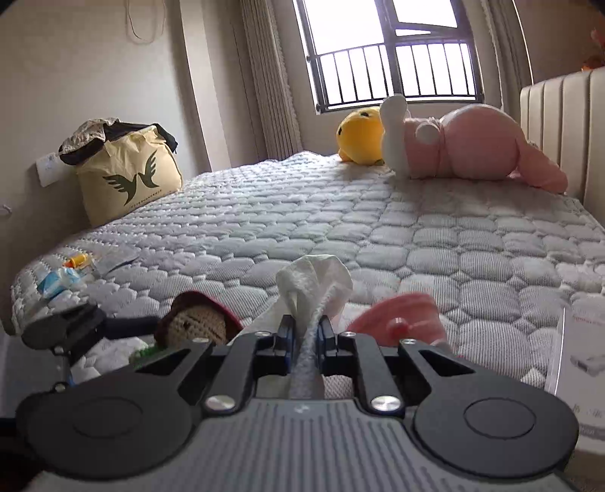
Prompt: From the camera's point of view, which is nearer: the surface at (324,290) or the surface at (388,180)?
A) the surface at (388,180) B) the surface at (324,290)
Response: B

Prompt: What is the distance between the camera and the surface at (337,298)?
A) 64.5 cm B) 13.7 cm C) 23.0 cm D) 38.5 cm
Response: B

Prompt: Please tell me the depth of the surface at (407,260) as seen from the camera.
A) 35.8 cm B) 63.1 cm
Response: A

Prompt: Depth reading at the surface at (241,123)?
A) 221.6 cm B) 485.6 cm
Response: A

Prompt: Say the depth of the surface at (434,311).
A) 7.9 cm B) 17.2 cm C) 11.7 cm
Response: B

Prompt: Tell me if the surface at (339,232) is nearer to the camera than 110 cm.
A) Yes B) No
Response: A

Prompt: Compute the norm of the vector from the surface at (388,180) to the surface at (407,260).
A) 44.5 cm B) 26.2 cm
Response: A

